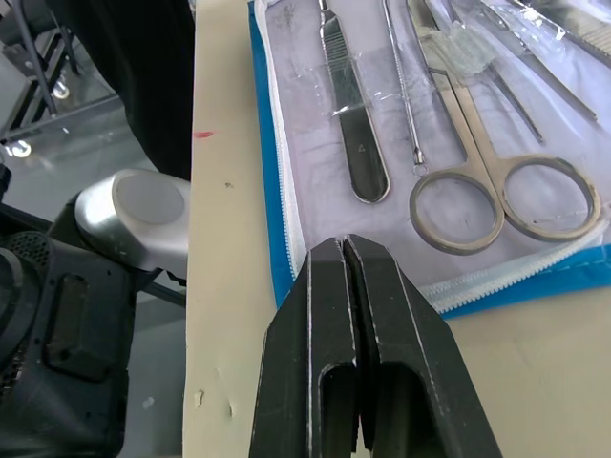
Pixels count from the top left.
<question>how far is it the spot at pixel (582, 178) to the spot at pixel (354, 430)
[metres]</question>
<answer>Approximately 0.09 metres.</answer>
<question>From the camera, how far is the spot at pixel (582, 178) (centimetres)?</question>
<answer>It's roughly 10 centimetres from the lens.</answer>
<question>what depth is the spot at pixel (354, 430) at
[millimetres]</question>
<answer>Somewhere near 60 millimetres.</answer>
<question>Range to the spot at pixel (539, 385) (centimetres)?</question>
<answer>It's roughly 9 centimetres from the lens.</answer>
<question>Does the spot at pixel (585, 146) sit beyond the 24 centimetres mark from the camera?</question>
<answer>nope</answer>
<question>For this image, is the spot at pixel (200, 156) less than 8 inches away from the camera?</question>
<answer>yep</answer>
